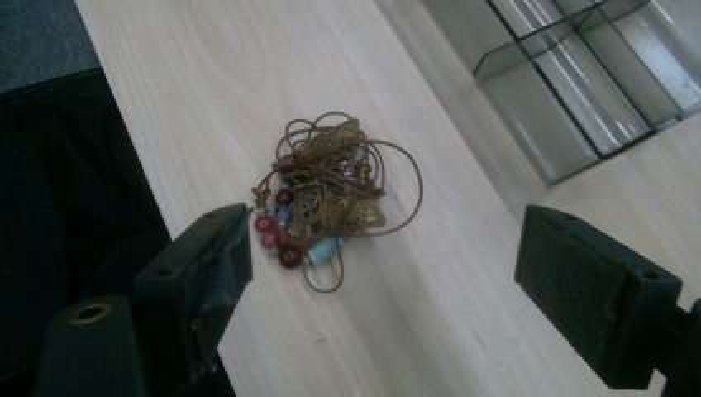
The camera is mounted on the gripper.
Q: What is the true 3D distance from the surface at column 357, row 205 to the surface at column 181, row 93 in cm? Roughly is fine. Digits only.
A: 10
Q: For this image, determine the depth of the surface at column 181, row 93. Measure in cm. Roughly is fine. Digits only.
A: 17
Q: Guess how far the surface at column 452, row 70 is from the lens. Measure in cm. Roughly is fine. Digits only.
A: 18
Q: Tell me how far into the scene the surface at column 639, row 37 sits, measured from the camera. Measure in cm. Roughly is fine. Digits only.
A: 19
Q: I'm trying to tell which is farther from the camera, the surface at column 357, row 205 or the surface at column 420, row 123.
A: surface at column 420, row 123
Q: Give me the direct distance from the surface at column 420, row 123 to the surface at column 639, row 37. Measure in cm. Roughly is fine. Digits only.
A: 13
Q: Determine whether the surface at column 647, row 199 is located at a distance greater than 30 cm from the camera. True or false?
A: false
